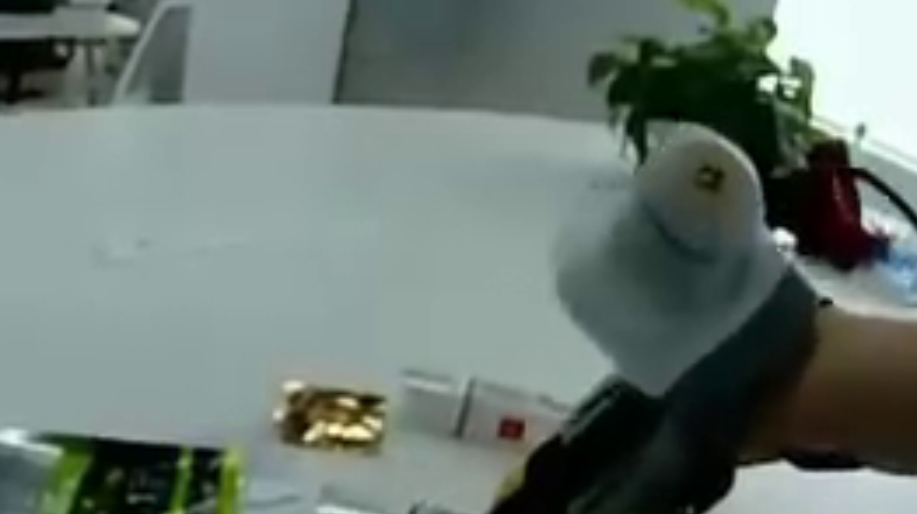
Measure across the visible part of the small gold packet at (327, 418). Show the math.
Physical span ≈ 6.2 cm
Edge pixels: (279, 412), (383, 426)
Apparent span = √((383 − 279)² + (426 − 412)²) = 105 px
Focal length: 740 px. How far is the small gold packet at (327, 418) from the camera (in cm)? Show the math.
Depth = focal length × physical span ÷ apparent span = 740 × 6.2 ÷ 105 = 43.7 cm
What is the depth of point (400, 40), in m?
3.549
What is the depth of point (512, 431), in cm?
43.5
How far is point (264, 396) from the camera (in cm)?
44.7
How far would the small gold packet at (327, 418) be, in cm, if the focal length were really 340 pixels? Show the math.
Depth = focal length × physical span ÷ apparent span = 340 × 6.2 ÷ 105 = 20.1 cm
